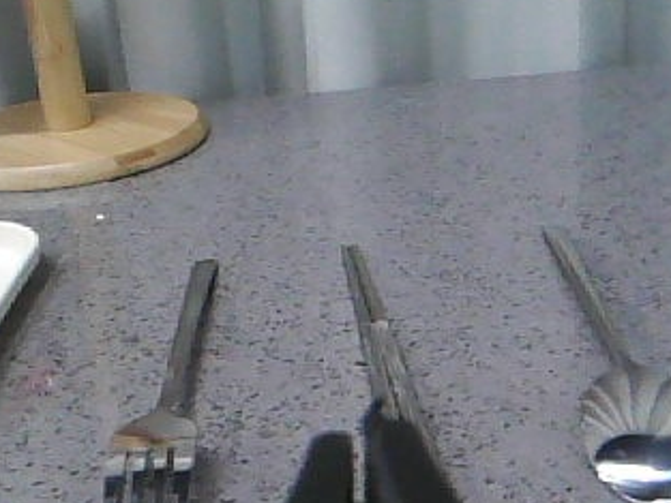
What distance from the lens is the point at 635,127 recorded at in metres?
0.56

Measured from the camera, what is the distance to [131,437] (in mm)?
296

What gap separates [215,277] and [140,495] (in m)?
0.15

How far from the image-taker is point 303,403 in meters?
0.33

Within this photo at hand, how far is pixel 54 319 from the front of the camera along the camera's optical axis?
39.6 centimetres

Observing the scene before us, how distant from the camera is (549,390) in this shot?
12.75 inches

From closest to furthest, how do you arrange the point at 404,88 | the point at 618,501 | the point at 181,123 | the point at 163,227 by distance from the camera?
the point at 618,501
the point at 163,227
the point at 181,123
the point at 404,88

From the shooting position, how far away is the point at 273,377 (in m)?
0.34

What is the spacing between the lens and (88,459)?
1.014ft

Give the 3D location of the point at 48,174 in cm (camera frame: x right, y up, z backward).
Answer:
(-14.4, 3.9, -53.0)

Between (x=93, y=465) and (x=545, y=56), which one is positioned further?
(x=545, y=56)

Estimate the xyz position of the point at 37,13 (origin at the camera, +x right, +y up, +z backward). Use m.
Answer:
(-0.157, 0.126, -0.558)

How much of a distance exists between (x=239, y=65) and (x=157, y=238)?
246 millimetres

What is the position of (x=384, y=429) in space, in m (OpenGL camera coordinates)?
(0.005, -0.019, -0.113)

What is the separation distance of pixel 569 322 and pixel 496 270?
49 millimetres

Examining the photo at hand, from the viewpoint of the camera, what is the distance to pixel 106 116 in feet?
1.99

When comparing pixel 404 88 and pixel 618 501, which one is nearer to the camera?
pixel 618 501

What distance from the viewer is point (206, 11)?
657 millimetres

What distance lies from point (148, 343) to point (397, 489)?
0.932 feet

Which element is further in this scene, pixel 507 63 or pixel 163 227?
pixel 507 63

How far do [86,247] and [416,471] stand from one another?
0.38 m

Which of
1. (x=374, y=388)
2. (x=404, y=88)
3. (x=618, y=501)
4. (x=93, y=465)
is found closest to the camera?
(x=618, y=501)

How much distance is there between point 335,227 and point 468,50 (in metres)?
0.26
